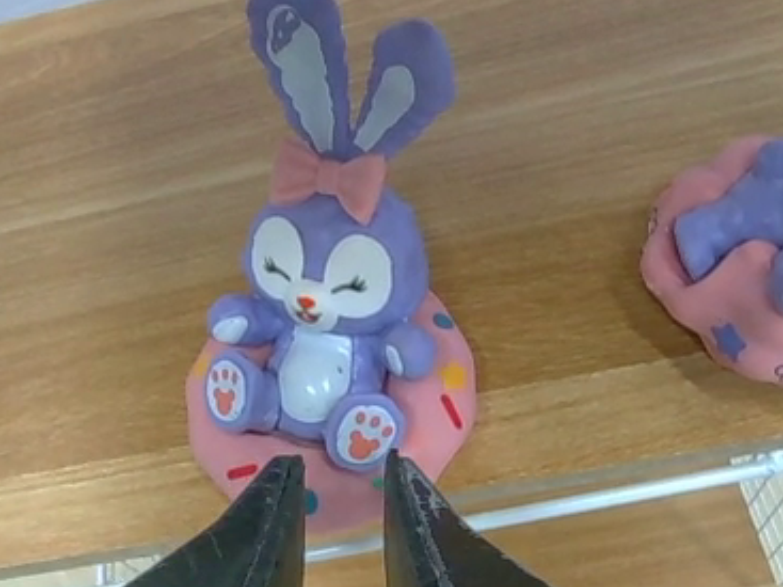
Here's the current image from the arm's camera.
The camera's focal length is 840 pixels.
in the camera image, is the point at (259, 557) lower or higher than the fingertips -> lower
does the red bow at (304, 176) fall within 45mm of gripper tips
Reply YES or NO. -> NO
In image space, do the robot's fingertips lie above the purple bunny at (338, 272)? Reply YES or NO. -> NO
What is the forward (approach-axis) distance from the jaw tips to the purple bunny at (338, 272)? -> 1.3in
